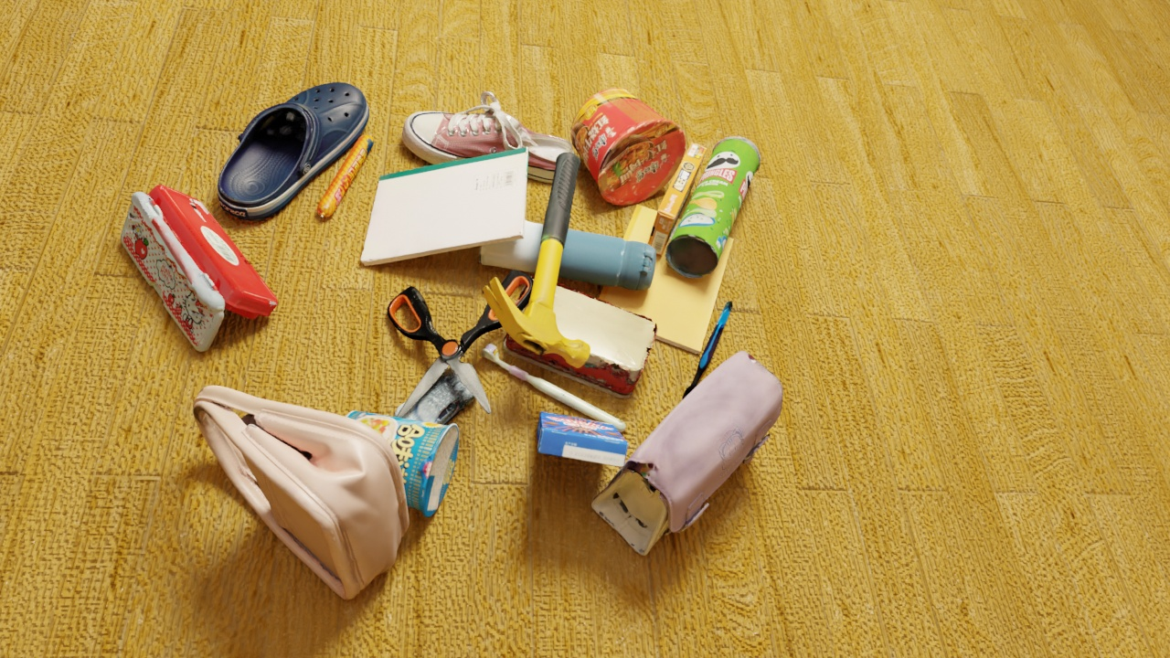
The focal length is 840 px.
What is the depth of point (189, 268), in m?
0.91
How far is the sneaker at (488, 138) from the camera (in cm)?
114.2
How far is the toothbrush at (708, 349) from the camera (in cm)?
104.7
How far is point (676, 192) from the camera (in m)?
1.12
